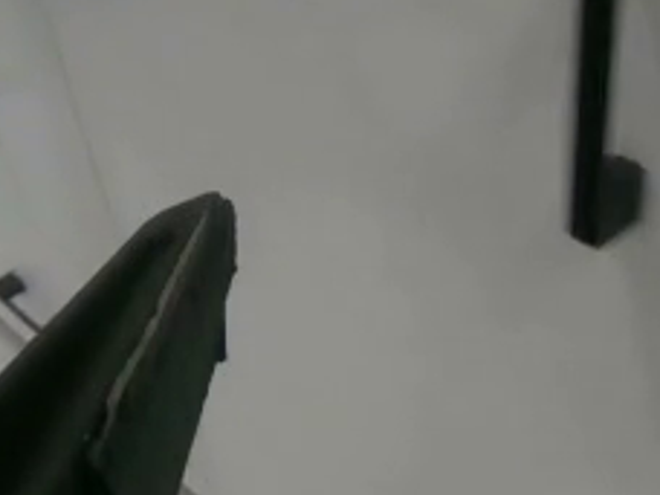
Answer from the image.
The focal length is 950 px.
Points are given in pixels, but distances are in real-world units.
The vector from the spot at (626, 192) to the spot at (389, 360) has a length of 199mm.
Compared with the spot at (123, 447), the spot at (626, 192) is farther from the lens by 165mm.
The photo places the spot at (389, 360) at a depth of 440mm.
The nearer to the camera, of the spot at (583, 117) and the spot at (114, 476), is the spot at (114, 476).
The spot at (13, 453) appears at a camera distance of 92mm.
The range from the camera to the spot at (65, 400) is 97mm.
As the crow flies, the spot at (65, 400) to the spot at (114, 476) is 9mm.
